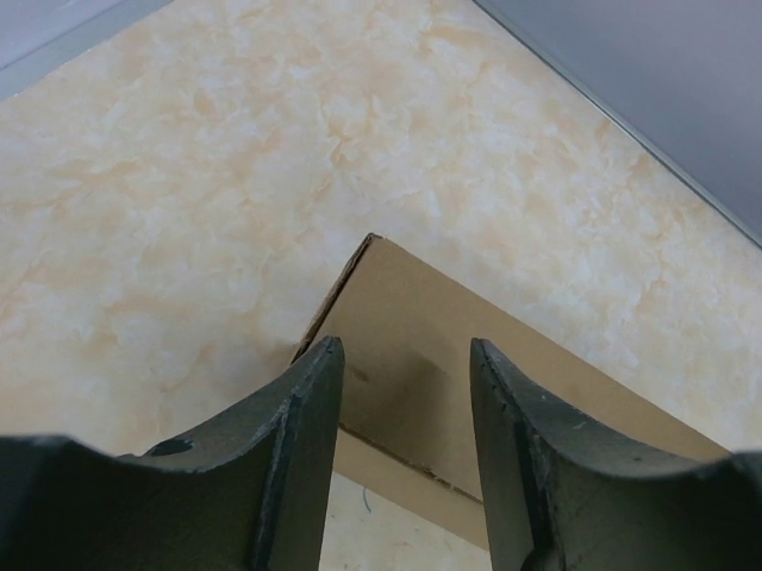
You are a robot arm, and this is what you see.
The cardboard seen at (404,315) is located 2.8 cm from the end effector's fingertips.
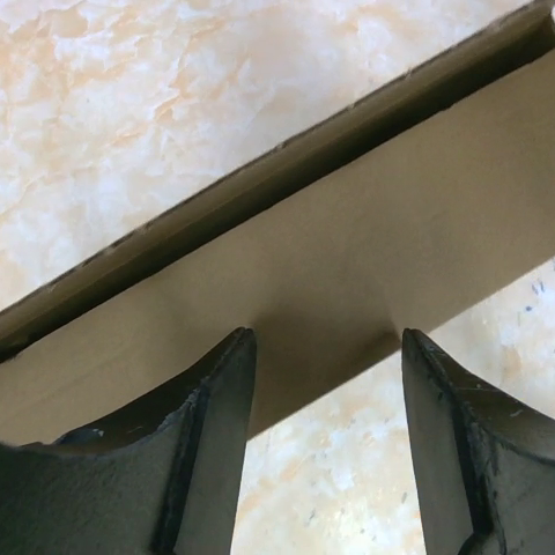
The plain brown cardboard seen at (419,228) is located 4.6 cm from the end effector's fingertips.
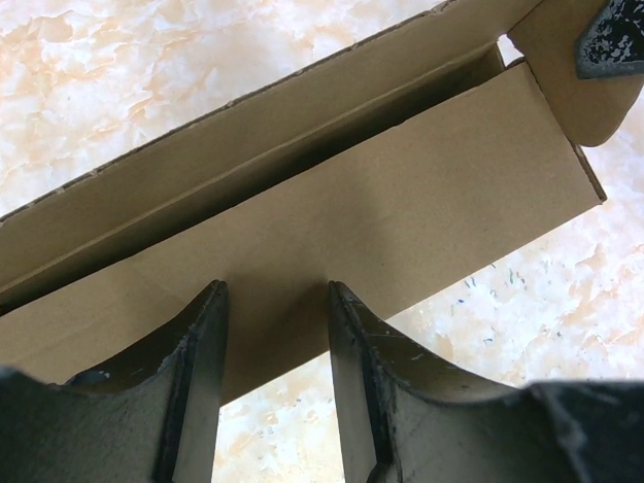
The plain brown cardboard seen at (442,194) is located 6.6 cm from the end effector's fingertips.
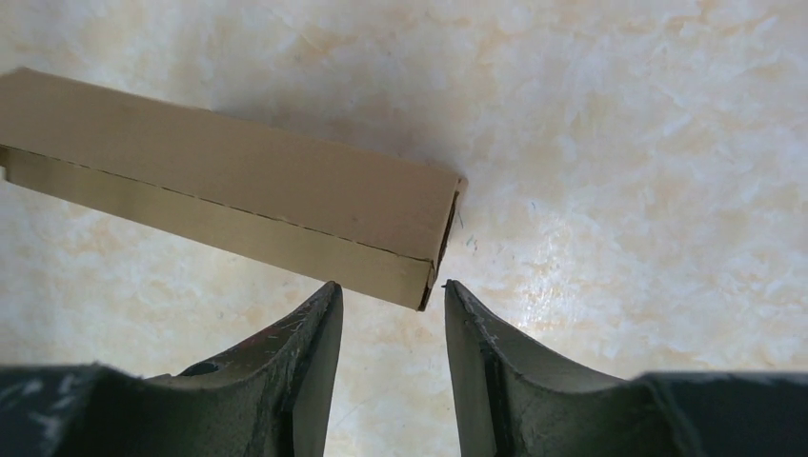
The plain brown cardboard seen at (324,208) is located 6.6 cm from the end effector's fingertips.
